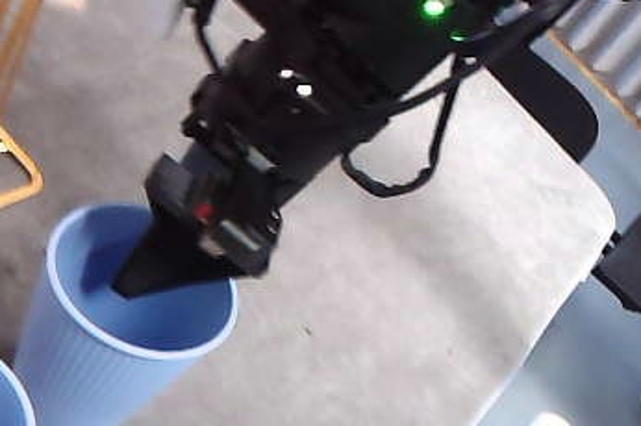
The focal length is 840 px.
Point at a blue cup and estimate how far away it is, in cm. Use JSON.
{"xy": [100, 352], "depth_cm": 34.7}
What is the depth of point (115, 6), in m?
0.648
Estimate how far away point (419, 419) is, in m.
0.571
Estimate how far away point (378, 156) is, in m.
0.740
